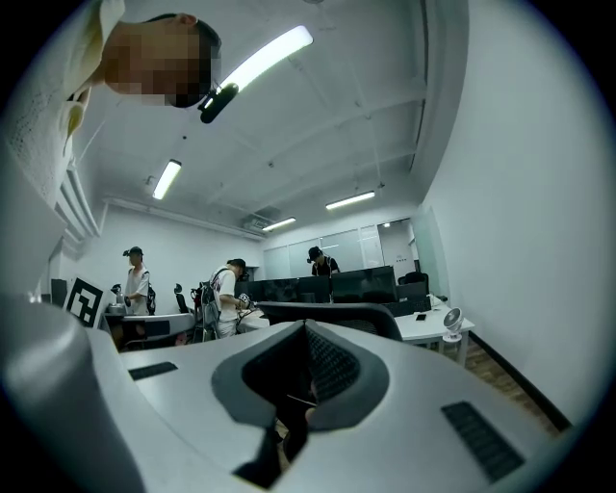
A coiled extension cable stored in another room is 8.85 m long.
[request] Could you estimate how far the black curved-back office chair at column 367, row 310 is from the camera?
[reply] 0.20 metres, roughly.
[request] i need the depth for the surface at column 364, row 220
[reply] Maybe 3.70 metres.
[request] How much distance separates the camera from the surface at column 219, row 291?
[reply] I'd estimate 1.29 metres.
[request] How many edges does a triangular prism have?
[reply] Nine edges
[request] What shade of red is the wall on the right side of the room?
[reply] It's white, not red.
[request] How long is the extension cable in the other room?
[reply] The extension cable is 8.85 m long.
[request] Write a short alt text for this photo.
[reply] A fisheye view of an office where several people in caps stand near desks and monitors.
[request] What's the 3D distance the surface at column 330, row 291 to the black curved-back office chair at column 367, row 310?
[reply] That's roughly 1.68 metres.
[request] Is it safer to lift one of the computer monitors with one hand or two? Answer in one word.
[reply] Two
